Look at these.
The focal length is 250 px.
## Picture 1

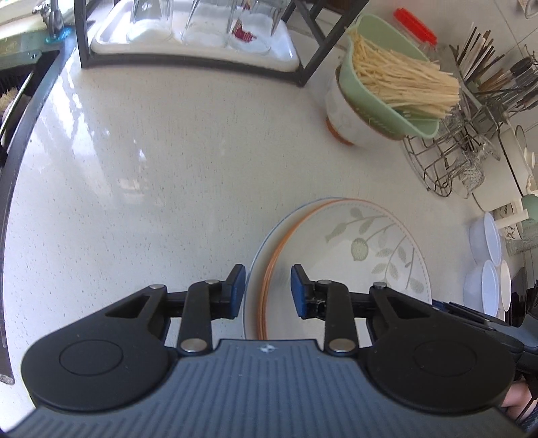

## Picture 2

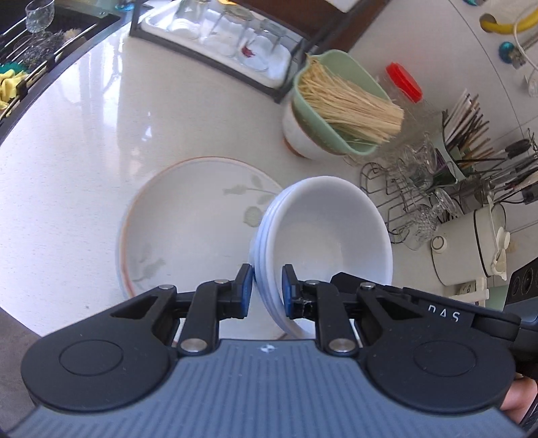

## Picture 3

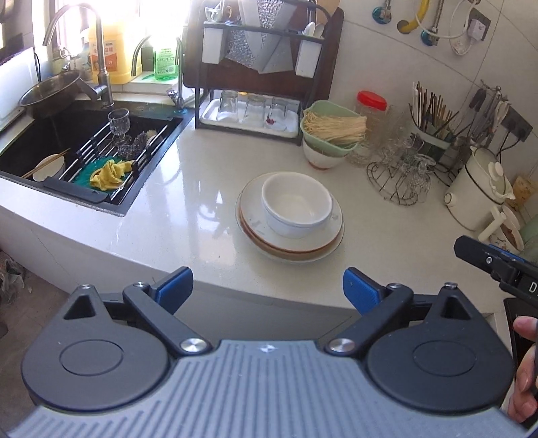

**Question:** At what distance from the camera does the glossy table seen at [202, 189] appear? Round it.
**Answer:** approximately 20 in

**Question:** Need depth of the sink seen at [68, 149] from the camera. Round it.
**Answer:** approximately 29 in

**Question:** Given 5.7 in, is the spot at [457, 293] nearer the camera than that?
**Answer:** yes

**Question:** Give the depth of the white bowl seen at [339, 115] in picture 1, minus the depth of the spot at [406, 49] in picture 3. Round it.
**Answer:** -11 in

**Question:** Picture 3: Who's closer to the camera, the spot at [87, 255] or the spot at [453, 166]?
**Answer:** the spot at [87, 255]

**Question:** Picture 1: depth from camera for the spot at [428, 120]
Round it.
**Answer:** approximately 9 in

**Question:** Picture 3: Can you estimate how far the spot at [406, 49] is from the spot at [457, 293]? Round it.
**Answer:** approximately 30 in

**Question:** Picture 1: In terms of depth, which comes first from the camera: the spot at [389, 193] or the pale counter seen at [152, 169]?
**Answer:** the pale counter seen at [152, 169]

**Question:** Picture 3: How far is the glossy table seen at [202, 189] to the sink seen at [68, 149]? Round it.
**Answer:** approximately 29 in

